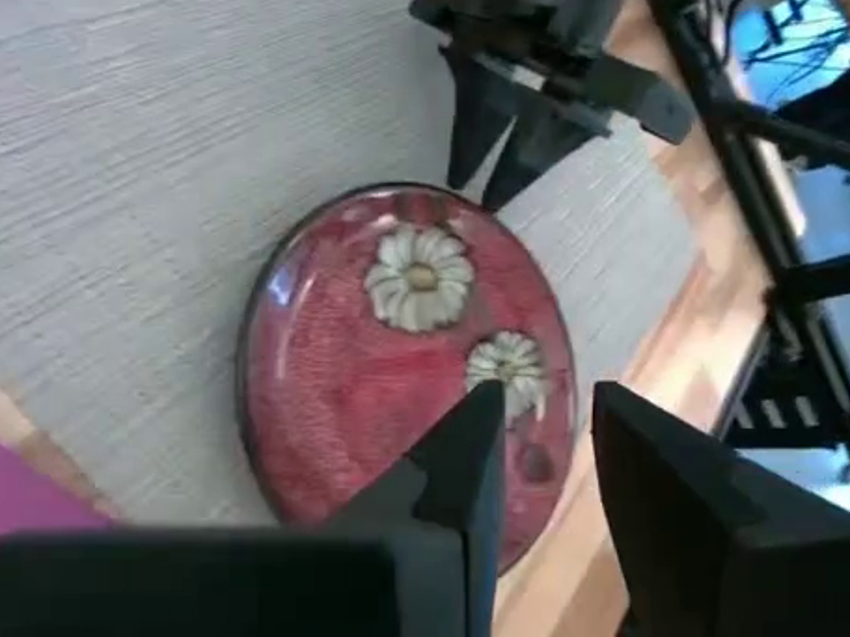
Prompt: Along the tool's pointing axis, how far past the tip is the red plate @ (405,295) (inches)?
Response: 8.9in

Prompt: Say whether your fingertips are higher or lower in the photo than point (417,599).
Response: Higher

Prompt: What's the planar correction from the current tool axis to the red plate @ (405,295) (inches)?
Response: Left by 2.6in, down by 2.2in

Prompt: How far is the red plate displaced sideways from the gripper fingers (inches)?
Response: Left by 2.6in

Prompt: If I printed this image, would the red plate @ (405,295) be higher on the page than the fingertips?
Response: Yes

